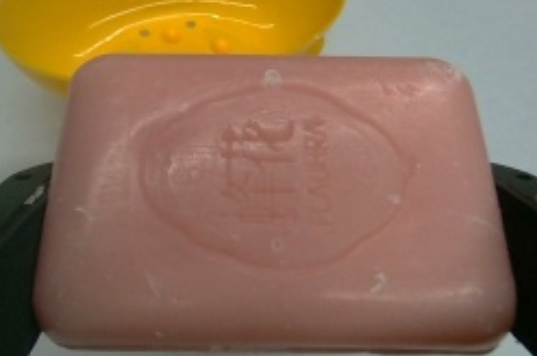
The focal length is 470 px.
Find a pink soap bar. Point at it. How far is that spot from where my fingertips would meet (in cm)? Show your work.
Where the fingertips would meet: pixel (262, 185), depth ≈ 11.2 cm
Pink soap bar: pixel (275, 220), depth ≈ 6.8 cm
Forward = object depth - fingertip depth = 6.8 - 11.2 = -4.4 cm
Right of the fingertips ≈ -0.2 cm
Down from the fingertips ≈ 0.2 cm
Total distance = sqrt(forward^2 + right^2 + down^2) = sqrt((-4.4)^2 + (-0.2)^2 + 0.2^2) = 4.4 cm
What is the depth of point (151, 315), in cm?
6.4
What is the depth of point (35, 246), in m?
0.072
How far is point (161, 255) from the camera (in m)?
0.067
